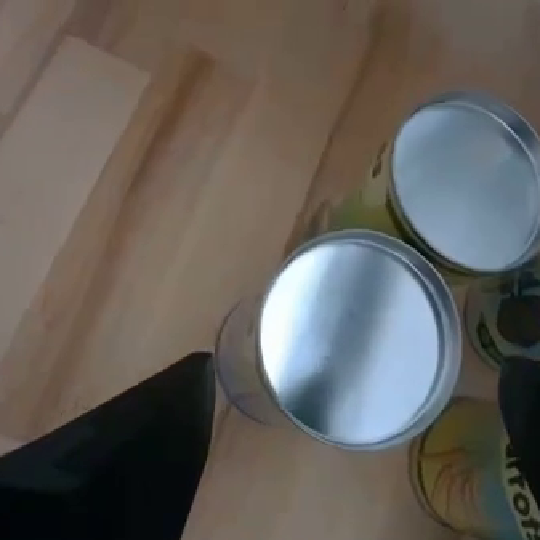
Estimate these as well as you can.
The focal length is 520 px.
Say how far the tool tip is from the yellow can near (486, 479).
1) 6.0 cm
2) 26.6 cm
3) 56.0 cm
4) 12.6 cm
4) 12.6 cm
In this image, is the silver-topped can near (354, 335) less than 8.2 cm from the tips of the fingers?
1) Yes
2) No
1) Yes
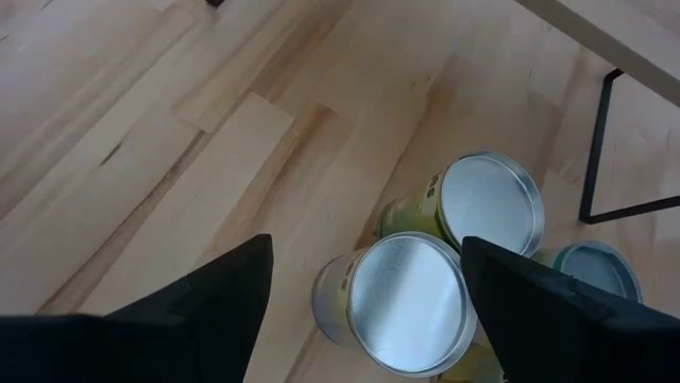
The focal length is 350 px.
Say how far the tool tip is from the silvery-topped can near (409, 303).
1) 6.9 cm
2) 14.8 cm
1) 6.9 cm
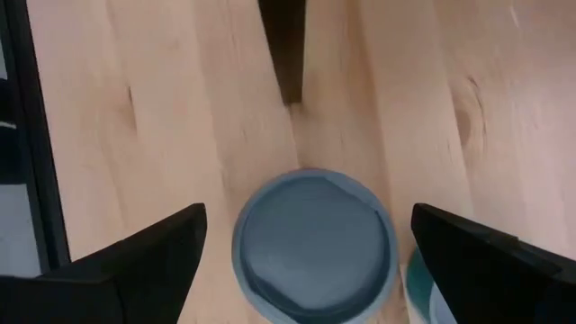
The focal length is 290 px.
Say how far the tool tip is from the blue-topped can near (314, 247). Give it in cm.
1.9 cm
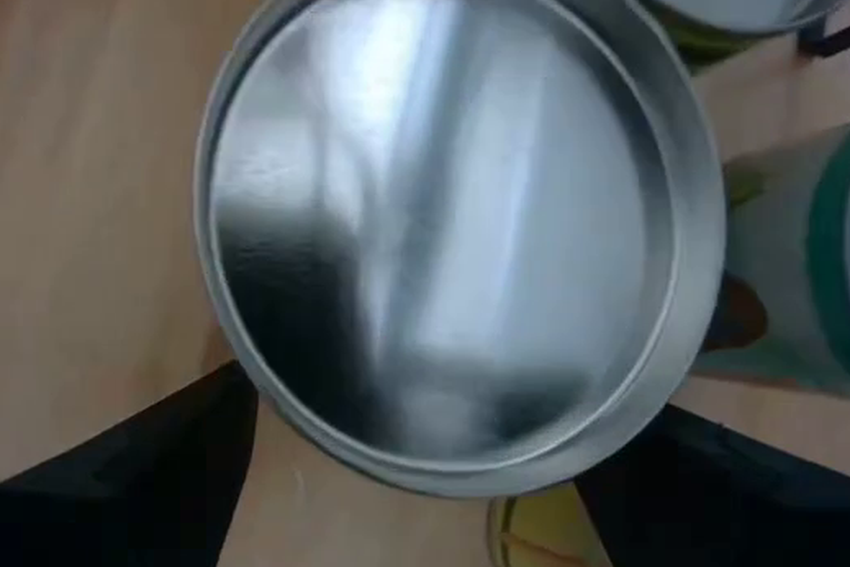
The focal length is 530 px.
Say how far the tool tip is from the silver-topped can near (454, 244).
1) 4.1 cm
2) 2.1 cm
1) 4.1 cm
